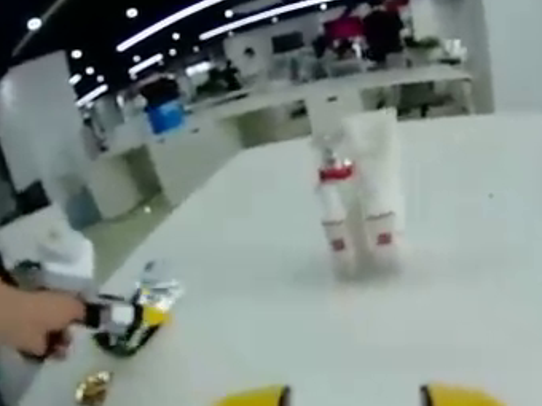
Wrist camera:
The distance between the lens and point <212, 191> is 34.4 inches.
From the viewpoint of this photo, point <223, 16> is 194.2 inches away.
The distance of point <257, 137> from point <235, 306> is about 119.9 inches.
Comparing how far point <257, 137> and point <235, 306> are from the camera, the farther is point <257, 137>.
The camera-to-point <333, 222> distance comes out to 14.1 inches.
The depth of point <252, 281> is 17.7 inches.
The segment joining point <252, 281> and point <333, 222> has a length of 6.2 inches.
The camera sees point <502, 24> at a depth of 70.3 inches.
